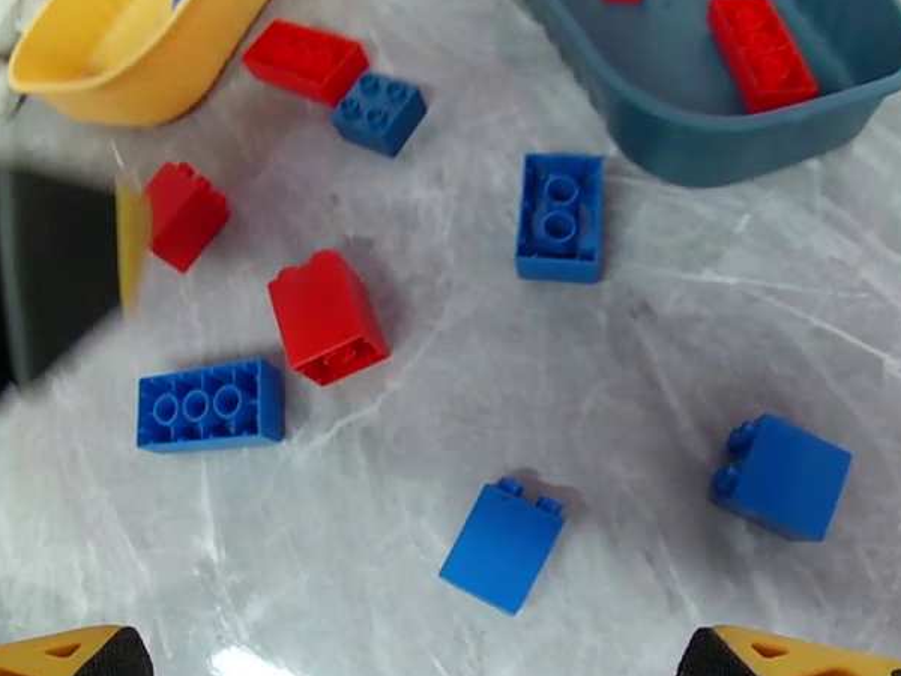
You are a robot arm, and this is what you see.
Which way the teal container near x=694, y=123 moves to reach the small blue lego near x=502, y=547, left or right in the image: left.
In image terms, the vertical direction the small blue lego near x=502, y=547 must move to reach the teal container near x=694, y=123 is up.
